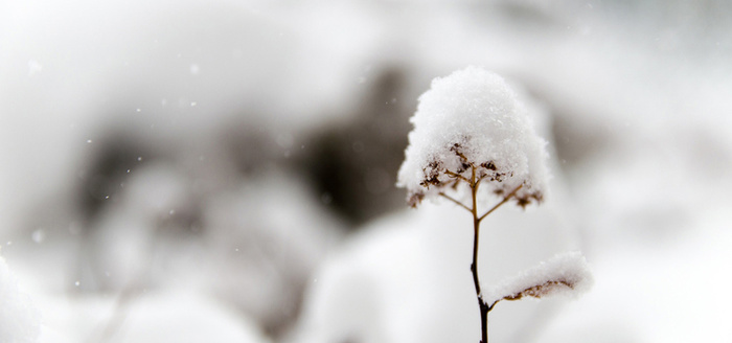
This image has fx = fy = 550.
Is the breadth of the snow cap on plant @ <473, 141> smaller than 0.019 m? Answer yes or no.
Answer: no
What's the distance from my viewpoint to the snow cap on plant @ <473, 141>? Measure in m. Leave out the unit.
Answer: 0.177
